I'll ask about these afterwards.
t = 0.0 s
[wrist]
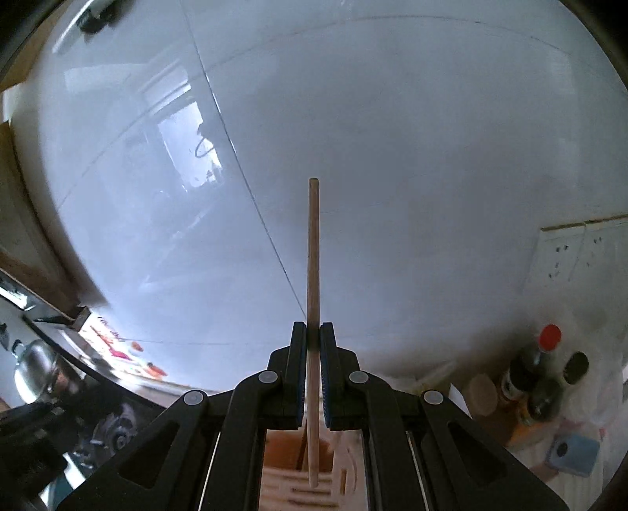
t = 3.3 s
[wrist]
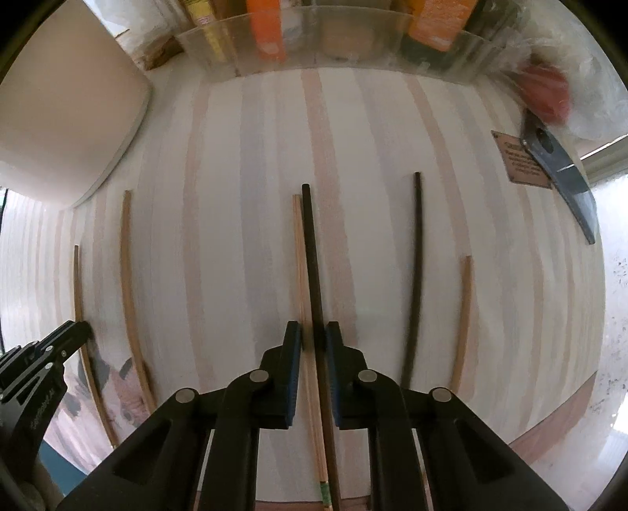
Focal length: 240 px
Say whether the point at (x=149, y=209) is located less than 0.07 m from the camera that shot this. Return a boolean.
false
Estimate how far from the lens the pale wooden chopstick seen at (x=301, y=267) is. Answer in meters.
0.150
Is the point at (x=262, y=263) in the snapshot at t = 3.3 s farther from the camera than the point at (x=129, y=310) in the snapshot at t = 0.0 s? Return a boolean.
false
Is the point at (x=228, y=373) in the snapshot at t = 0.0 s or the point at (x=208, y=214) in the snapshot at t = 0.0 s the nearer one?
point at (x=208, y=214) in the snapshot at t = 0.0 s
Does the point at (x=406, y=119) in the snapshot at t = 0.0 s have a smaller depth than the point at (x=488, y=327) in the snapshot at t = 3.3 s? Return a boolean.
true
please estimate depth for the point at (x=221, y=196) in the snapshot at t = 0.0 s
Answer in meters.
0.167
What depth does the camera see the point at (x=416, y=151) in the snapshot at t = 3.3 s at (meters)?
0.159
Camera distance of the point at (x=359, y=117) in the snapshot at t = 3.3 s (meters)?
0.160
